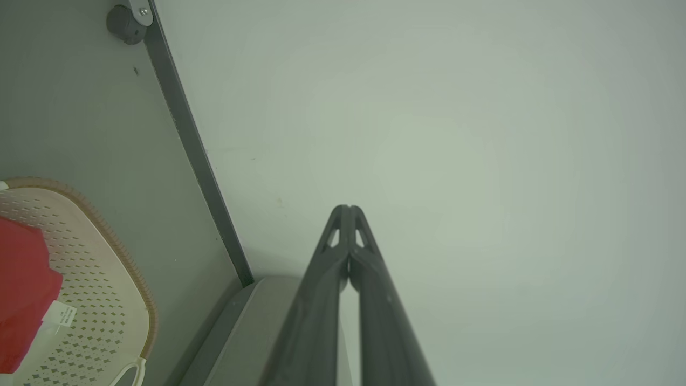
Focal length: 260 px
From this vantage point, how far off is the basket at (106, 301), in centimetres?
About 37.9 cm from the camera.
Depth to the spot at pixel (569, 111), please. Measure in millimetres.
528 mm or so.
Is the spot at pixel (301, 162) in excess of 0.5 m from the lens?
yes
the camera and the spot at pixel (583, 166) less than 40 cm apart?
no
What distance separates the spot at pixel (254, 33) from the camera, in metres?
Roughly 0.543 m from the viewpoint.
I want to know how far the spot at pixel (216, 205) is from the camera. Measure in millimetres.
Somewhere near 740 mm.
